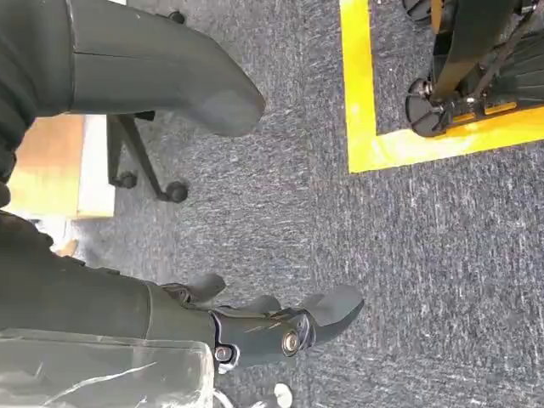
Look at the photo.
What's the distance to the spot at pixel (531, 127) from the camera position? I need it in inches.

20.1 inches

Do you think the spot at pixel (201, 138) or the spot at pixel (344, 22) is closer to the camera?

The spot at pixel (344, 22)

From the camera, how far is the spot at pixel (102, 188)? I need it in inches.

59.3 inches

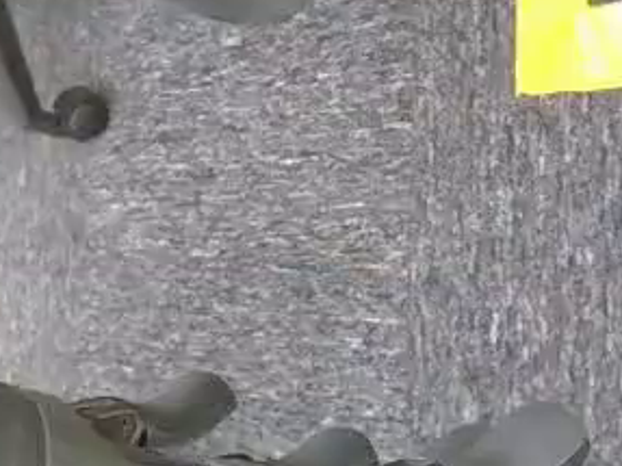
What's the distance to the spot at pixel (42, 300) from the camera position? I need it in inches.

47.2 inches

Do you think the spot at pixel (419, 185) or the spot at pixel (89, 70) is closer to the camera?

The spot at pixel (419, 185)

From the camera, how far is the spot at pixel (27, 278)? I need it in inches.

48.5 inches

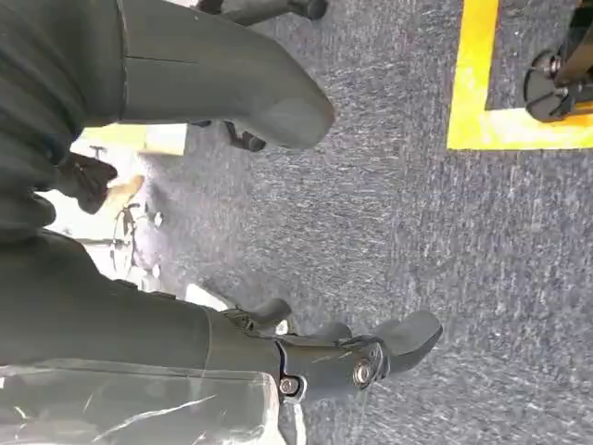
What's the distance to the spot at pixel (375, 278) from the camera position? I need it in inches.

30.6 inches

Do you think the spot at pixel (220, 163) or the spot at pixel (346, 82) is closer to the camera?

The spot at pixel (346, 82)

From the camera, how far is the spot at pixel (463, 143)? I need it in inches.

25.2 inches

